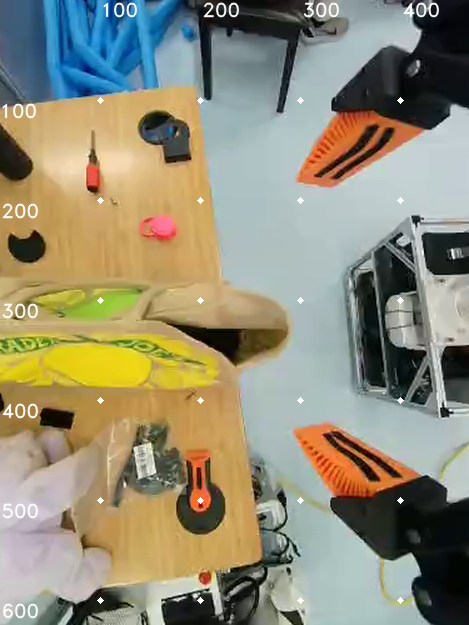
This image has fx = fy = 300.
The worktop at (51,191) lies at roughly 66.9 cm from the camera.
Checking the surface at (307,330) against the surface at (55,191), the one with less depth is the surface at (55,191).
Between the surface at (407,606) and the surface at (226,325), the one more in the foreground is the surface at (226,325).
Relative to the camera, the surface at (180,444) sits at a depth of 58.6 cm.
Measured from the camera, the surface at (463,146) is 143.9 cm away.
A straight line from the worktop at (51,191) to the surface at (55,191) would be 0.8 cm long.
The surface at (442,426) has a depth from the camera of 123.0 cm.
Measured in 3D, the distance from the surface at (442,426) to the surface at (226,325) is 129.3 cm.
